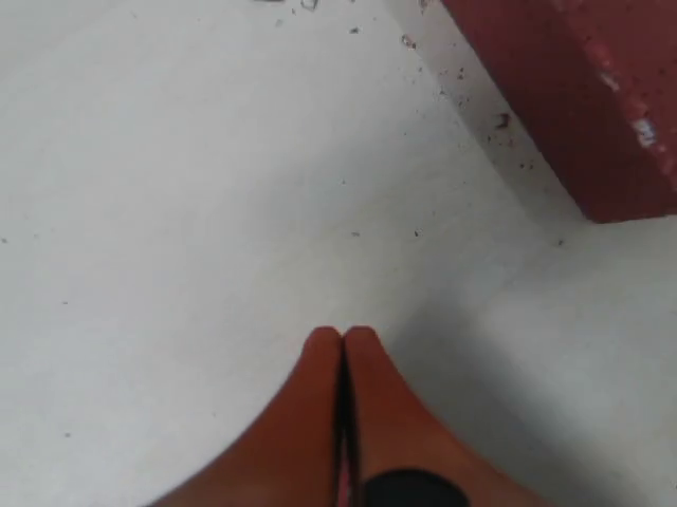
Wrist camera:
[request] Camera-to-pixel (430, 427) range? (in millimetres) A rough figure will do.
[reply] 77 millimeters
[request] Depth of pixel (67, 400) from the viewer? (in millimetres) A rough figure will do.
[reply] 169 millimeters
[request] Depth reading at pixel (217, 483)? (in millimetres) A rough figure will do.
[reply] 62 millimeters
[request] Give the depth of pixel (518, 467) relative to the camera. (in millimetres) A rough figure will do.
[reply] 187 millimeters
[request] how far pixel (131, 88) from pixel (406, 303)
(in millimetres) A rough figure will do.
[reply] 120 millimeters
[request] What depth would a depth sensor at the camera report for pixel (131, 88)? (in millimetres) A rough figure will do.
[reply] 176 millimeters
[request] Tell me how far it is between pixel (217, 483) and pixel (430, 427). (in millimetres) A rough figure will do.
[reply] 31 millimeters
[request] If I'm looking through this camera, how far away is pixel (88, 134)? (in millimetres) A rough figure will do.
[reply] 173 millimeters
